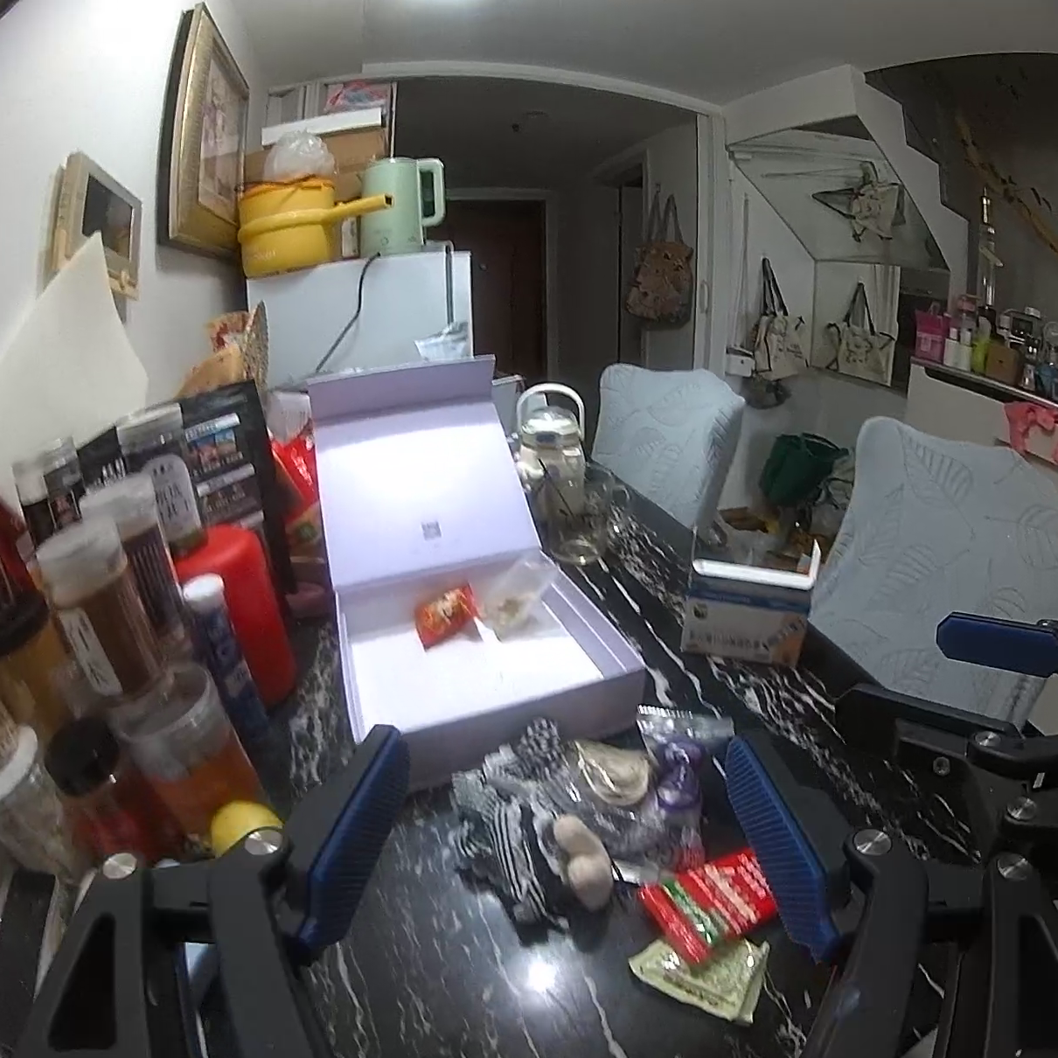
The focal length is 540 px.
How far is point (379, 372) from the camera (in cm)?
55.2
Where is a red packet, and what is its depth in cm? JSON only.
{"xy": [445, 612], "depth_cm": 51.5}
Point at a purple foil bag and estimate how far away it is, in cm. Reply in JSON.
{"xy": [674, 770], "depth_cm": 31.7}
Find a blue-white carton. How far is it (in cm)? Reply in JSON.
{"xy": [748, 616], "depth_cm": 47.3}
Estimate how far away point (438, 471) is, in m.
0.576
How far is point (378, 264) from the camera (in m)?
0.958
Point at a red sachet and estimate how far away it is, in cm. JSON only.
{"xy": [712, 906], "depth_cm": 25.6}
